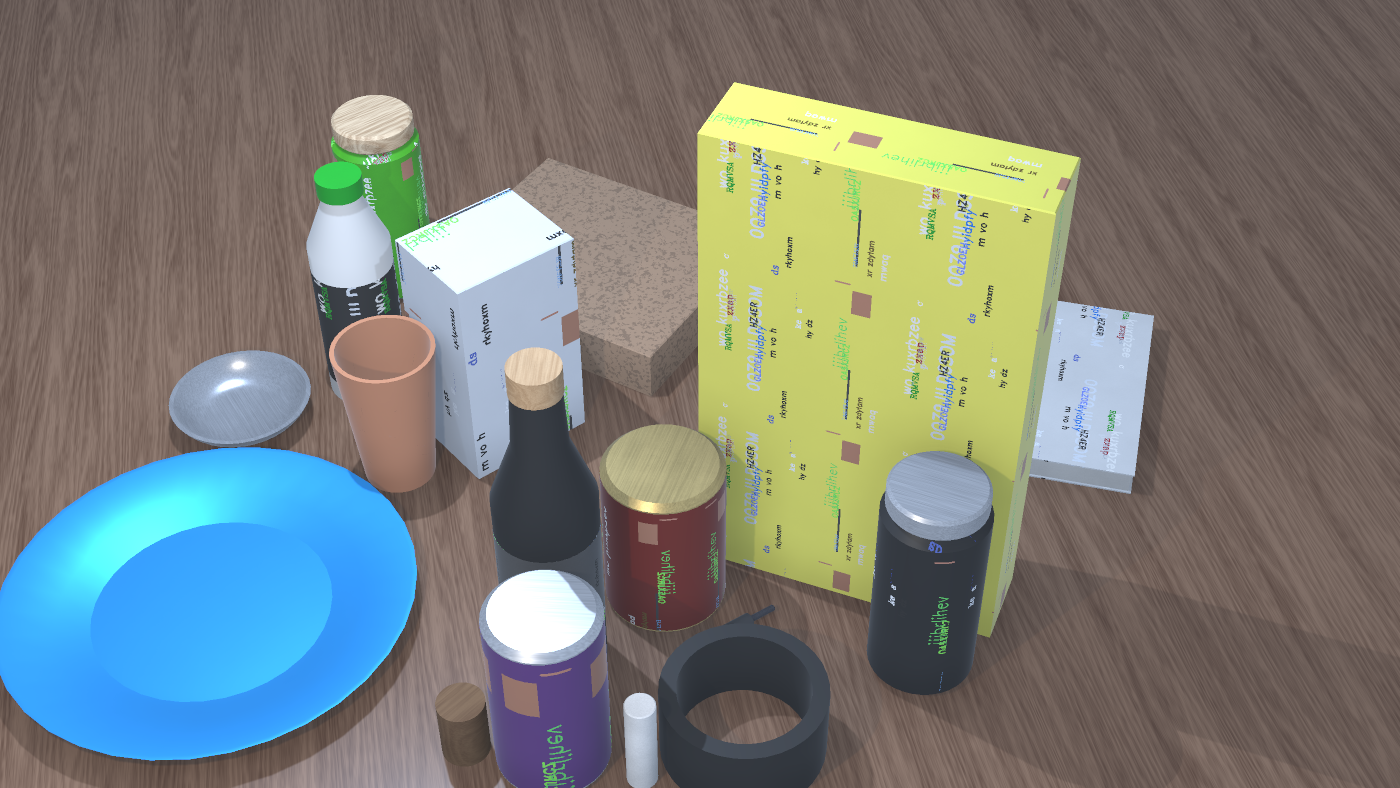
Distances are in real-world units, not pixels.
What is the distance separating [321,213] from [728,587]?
0.354 metres

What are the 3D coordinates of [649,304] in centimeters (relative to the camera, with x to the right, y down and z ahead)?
(-3.5, -6.3, 129.6)

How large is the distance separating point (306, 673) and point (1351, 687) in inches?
24.20

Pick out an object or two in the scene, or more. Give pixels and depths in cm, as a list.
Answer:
- cup (393, 404): 114.9 cm
- bowl (240, 398): 127.3 cm

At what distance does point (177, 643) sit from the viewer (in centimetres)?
111.0

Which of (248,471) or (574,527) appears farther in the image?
(248,471)

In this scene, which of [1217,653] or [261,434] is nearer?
[1217,653]

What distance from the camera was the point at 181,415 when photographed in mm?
1245

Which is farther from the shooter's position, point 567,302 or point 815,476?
point 567,302

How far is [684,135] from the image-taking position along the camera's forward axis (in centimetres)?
151.7

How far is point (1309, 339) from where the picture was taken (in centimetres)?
132.3

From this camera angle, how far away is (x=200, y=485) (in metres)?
1.198

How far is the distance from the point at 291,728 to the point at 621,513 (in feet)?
0.727

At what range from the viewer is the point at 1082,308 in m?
1.323

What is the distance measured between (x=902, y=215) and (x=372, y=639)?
41.1 centimetres

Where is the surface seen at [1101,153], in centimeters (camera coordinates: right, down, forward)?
(32.5, -19.5, 149.7)

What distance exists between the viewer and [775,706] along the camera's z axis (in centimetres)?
107.9

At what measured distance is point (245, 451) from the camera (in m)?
1.212
